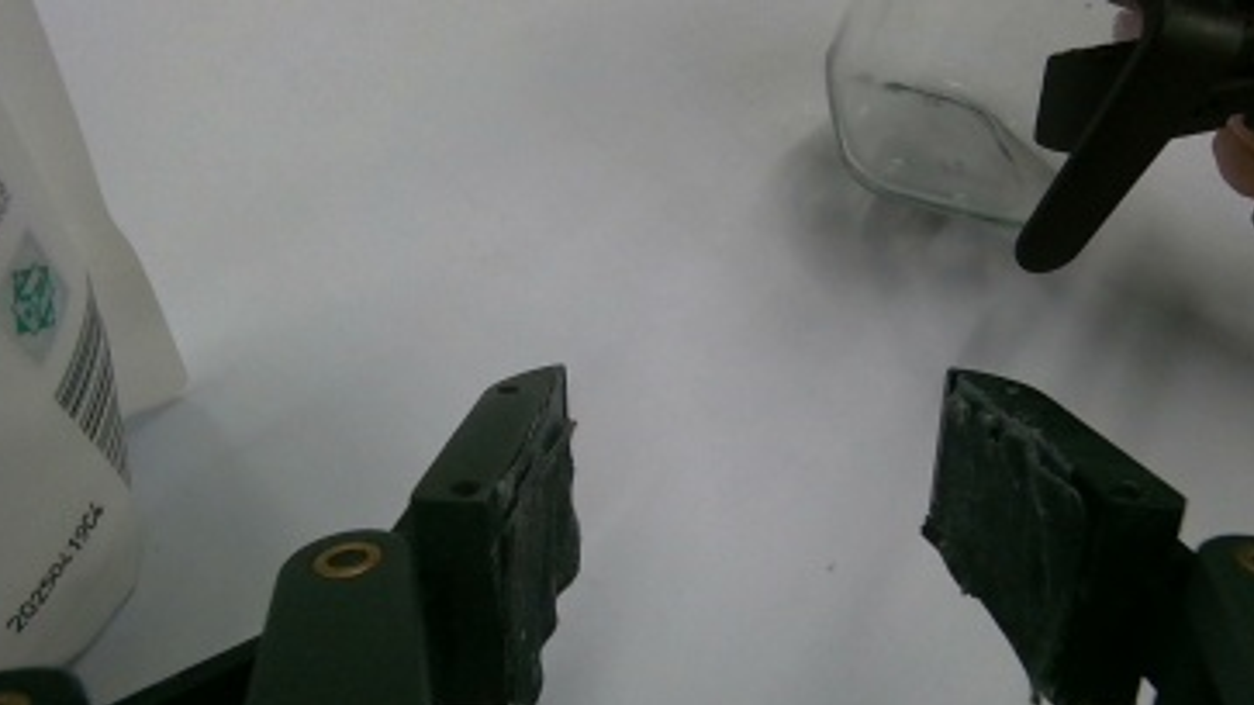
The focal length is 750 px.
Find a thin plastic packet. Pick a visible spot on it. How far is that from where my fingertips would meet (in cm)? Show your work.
Where the fingertips would meet: pixel (747, 428), depth: about 11.2 cm
Thin plastic packet: pixel (63, 350), depth: about 10.3 cm
Forward = object depth - fingertip depth = 10.3 - 11.2 = -0.9 cm
Right of the fingertips: about -9.6 cm
Down from the fingertips: about -1.1 cm
Distance = sqrt(forward^2 + right^2 + down^2) = sqrt((-0.9)^2 + (-9.6)^2 + (-1.1)^2) = 9.7 cm
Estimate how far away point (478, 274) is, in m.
0.19
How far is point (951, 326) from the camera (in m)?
0.23
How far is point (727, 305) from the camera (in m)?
0.21
